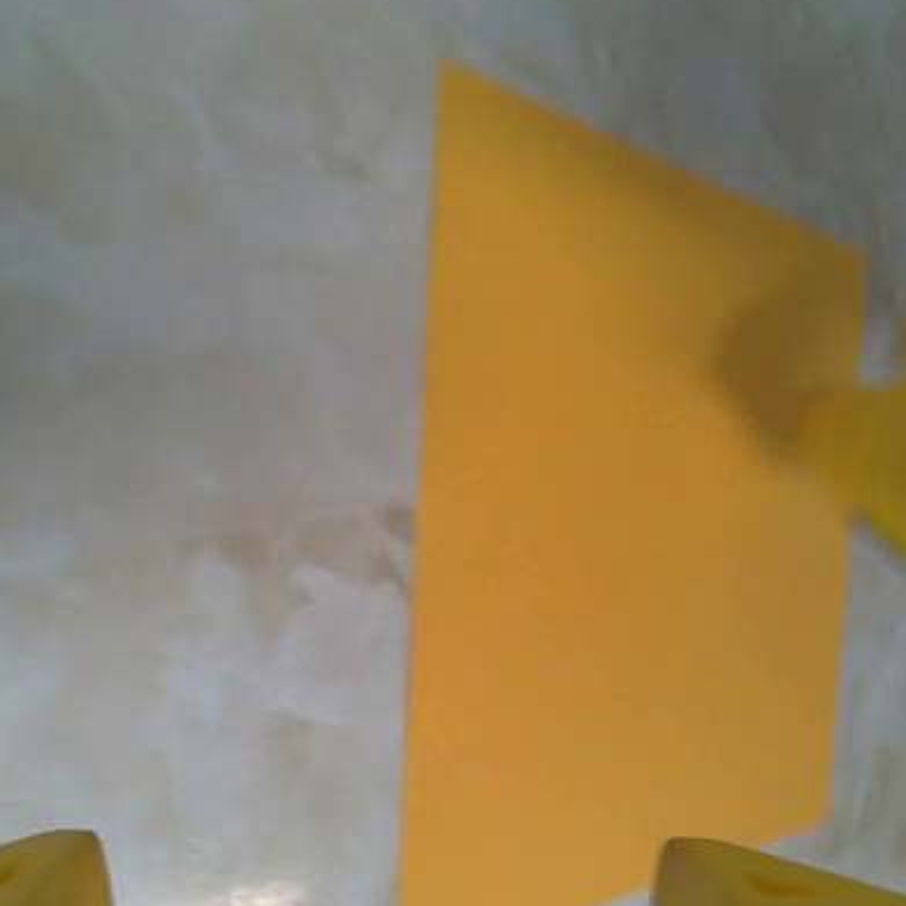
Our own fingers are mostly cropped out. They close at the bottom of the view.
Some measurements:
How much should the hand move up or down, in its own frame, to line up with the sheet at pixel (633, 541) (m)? Go 0.031m down.
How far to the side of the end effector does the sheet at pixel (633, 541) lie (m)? Probably 0.066m right.
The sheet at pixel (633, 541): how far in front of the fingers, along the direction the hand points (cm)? Around 14.6cm to go.
